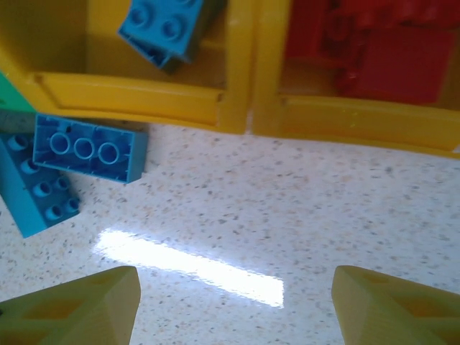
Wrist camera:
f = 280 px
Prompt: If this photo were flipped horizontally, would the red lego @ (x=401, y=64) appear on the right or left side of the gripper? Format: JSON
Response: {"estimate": "left"}

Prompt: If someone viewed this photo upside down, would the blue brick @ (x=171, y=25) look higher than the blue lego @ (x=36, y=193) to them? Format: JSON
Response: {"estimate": "no"}

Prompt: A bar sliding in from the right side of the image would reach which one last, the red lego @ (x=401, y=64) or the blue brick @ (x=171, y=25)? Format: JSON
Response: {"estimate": "the blue brick"}

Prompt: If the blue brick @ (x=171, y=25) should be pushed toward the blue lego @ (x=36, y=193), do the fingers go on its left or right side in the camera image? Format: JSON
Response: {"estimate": "right"}

